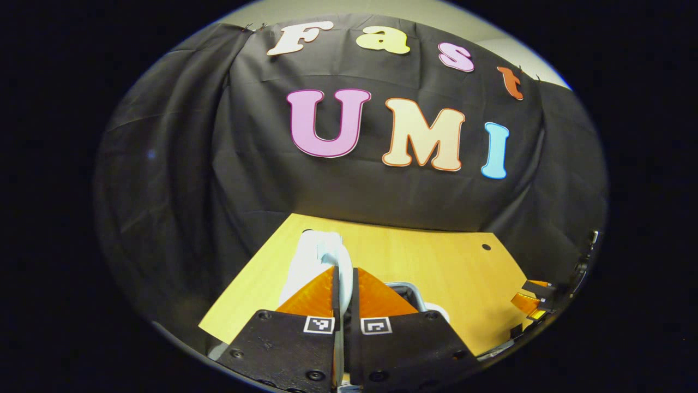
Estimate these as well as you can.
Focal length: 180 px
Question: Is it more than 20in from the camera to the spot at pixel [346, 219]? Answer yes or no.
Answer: yes

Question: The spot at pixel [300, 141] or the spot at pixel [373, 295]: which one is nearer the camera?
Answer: spot at pixel [373, 295]

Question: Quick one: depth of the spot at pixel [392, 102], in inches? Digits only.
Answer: 21.5

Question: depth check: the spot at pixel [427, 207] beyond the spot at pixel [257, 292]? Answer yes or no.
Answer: yes

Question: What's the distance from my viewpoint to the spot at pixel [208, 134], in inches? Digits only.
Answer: 22.7

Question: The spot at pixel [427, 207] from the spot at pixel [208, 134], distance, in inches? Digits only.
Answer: 43.5

